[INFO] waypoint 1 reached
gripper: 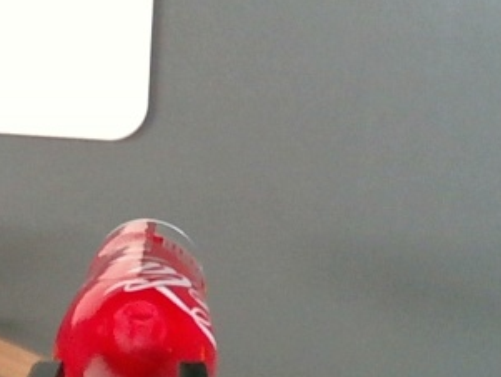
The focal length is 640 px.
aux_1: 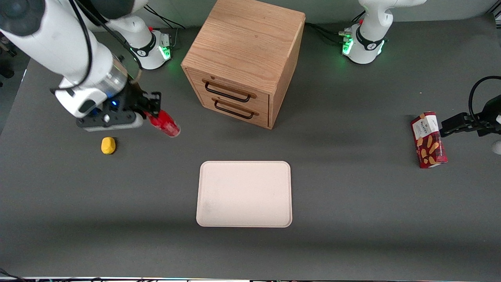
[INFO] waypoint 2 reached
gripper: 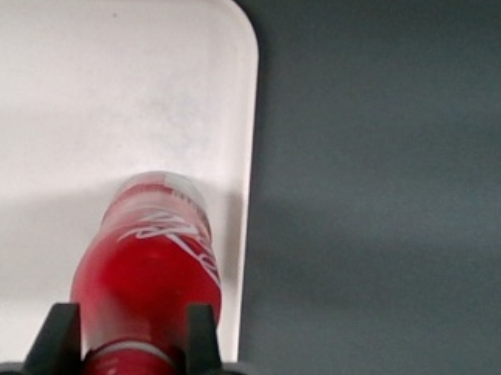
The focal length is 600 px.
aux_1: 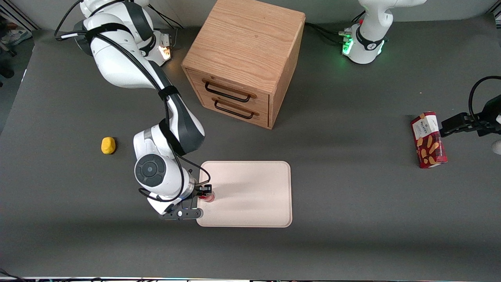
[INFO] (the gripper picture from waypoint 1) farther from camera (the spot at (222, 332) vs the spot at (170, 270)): The spot at (222, 332)
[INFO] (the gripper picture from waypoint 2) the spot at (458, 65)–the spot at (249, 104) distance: 10.5 centimetres
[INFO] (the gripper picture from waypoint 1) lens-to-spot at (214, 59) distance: 57.1 centimetres
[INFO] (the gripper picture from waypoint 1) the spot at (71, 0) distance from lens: 54.4 centimetres
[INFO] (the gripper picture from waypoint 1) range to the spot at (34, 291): 60.2 centimetres
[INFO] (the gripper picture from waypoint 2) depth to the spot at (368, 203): 31.9 centimetres
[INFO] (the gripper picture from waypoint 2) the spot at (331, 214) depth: 31.9 centimetres
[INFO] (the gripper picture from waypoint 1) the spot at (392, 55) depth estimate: 58.8 centimetres
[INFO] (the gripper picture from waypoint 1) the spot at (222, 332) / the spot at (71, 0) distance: 34.2 centimetres
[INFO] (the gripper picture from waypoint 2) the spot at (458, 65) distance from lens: 30.7 centimetres
